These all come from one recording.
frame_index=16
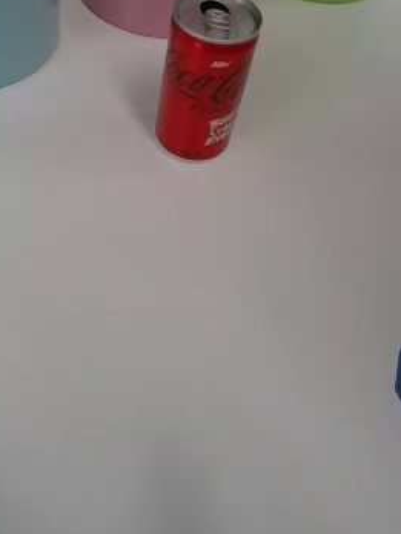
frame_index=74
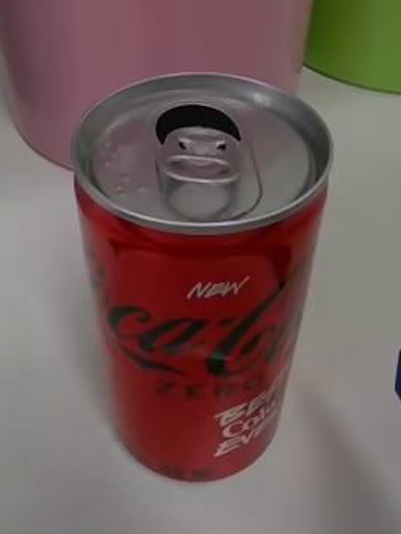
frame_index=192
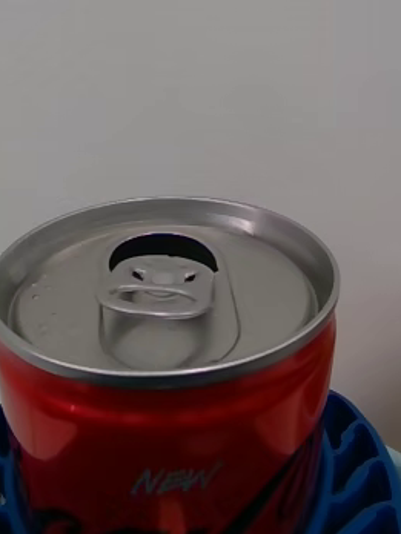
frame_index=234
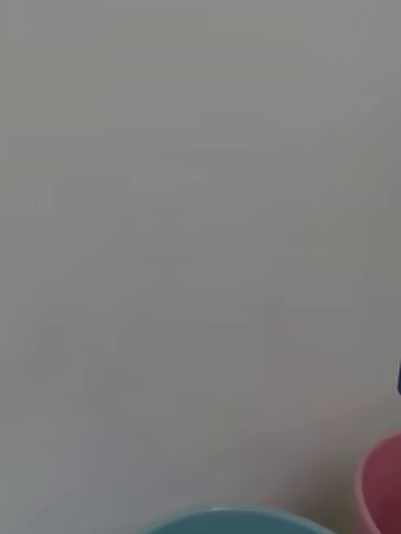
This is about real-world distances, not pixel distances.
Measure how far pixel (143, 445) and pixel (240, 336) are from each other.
approximately 10.0 centimeters
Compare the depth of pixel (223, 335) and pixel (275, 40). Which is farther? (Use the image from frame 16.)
pixel (275, 40)
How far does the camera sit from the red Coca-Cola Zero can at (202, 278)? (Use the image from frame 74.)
approximately 11.0 centimeters
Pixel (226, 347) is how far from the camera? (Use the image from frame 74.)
approximately 12.7 centimeters
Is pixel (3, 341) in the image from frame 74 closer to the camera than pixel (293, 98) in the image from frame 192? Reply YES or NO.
YES
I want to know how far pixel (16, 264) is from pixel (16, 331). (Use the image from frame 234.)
approximately 4.2 centimeters
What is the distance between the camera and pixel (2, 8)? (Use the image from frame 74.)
approximately 23.3 centimeters
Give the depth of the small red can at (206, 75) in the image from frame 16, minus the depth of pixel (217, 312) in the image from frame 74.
22.0 centimeters
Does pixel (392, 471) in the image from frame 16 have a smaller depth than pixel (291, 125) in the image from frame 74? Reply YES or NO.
NO
